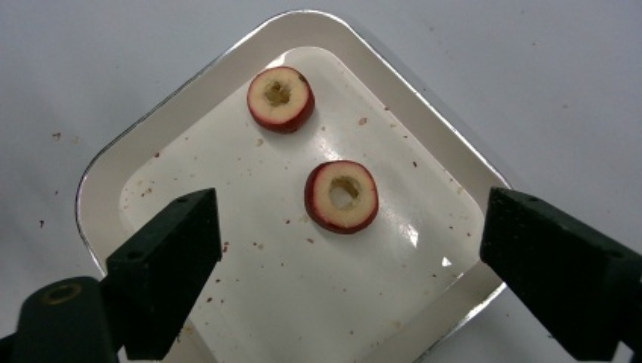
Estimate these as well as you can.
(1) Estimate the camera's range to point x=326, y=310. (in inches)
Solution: ~5.5 in.
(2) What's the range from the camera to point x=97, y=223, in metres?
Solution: ~0.149 m.
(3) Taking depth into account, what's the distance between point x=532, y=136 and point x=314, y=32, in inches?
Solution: ~4.4 in.
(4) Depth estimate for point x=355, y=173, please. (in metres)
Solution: ~0.130 m.
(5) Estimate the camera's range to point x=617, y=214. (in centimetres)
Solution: ~13.7 cm.
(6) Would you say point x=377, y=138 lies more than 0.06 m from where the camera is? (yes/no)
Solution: Yes.
